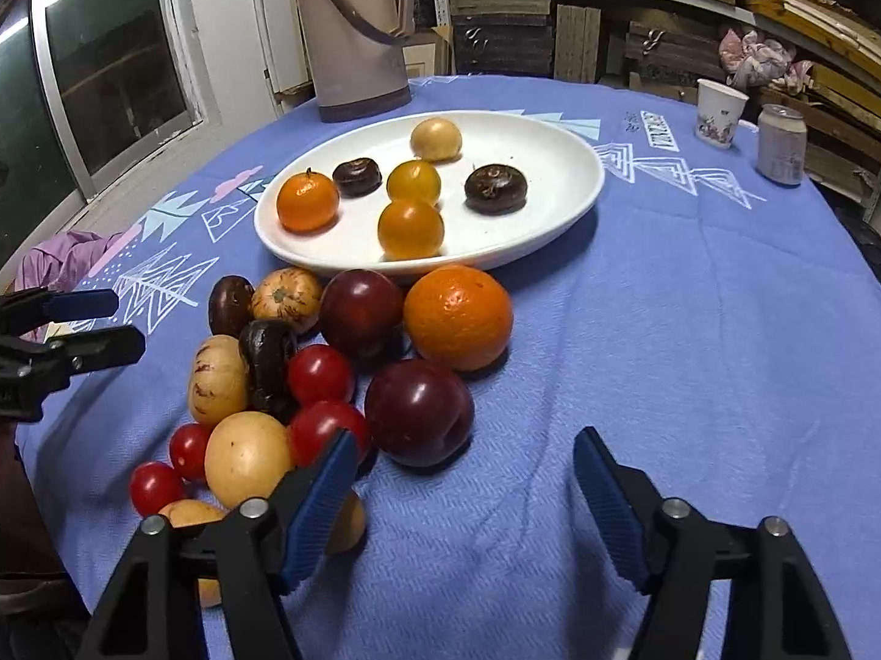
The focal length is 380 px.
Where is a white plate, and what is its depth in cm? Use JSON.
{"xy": [562, 170], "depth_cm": 26.7}
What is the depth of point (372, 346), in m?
0.157
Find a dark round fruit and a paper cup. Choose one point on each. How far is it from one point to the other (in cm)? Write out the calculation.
Dark round fruit: pixel (494, 189), depth ≈ 23.1 cm
Paper cup: pixel (718, 104), depth ≈ 31.9 cm
Gap in the image plane ≈ 35.9 cm
Depth gap = 31.9 − 23.1 = 8.8 cm
Straight-line distance = √(gap in the image plane² + depth gap²) = √(35.9² + 8.8²) = 37.0 cm
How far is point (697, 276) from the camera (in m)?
0.201
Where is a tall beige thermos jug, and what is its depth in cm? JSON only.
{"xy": [355, 30], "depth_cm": 37.8}
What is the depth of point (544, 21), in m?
0.965
